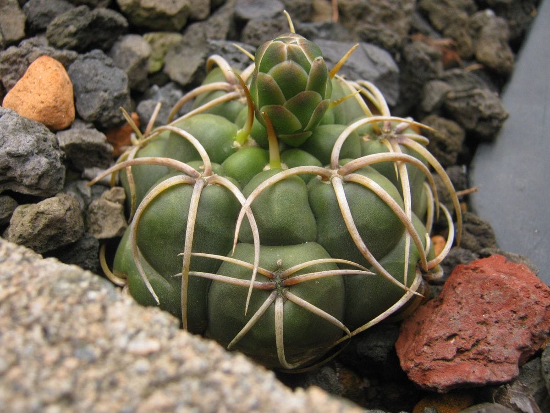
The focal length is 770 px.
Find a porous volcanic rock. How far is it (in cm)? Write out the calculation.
Pixel: (46, 223)
Edge pixels: (3, 233), (81, 215)
Size in pixels = sqrt((81 - 3)**2 + (233 - 215)**2) = 80 px
Physical size ~ 1.5 cm
Distance = focal length * physical size / size in pixels = 770 * 1.5 / 80 = 14.4 cm
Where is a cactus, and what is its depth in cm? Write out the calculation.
Pixel: (281, 207)
Edge pixels: (124, 235), (448, 180)
Size in pixels = sqrt((448 - 124)**2 + (235 - 180)**2) = 329 px
Physical size ~ 5.9 cm
Distance = focal length * physical size / size in pixels = 770 * 5.9 / 329 = 13.8 cm
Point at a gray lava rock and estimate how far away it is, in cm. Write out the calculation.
Pixel: (86, 28)
Edge pixels: (46, 33), (127, 24)
Size in pixels = sqrt((127 - 46)**2 + (33 - 24)**2) = 81 px
Physical size ~ 1.9 cm
Distance = focal length * physical size / size in pixels = 770 * 1.9 / 81 = 18.1 cm
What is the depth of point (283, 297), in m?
0.131
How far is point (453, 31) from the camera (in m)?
0.234
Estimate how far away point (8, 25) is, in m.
0.179
